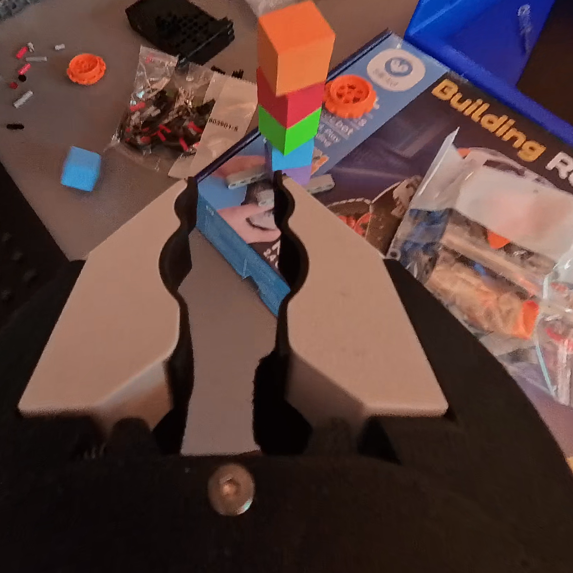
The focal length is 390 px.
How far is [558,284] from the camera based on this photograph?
246 mm

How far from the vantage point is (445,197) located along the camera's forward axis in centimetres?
24.9

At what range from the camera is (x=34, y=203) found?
328mm

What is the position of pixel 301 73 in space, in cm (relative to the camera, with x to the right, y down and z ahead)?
(0.6, -9.7, 16.5)

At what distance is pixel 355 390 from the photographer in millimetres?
71

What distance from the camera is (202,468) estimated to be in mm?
55

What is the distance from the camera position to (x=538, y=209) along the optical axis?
250mm

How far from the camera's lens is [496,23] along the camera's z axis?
1.290 ft

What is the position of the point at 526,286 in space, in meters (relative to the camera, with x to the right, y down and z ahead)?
(0.127, -0.005, 0.236)

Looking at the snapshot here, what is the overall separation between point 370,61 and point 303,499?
1.125ft

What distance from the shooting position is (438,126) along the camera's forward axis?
296 mm

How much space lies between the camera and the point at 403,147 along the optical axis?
29.0 centimetres

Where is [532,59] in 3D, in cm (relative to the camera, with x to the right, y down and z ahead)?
(23.6, -22.5, 38.0)
